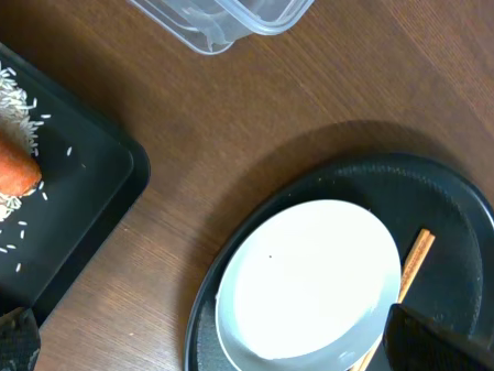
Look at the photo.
Edge to edge, how wide is the white bowl near x=309, y=286? Use a full sentence. Answer: The width across the white bowl near x=309, y=286 works out to 190 millimeters.
How much distance separates the camera from the carrot near x=1, y=161? Use a full sentence. Answer: Looking through the camera, the carrot near x=1, y=161 is about 226 millimeters away.
How far does the white bowl near x=309, y=286 sit from the carrot near x=1, y=161? Use a full sentence. Answer: The estimated distance from the white bowl near x=309, y=286 to the carrot near x=1, y=161 is 277 millimeters.
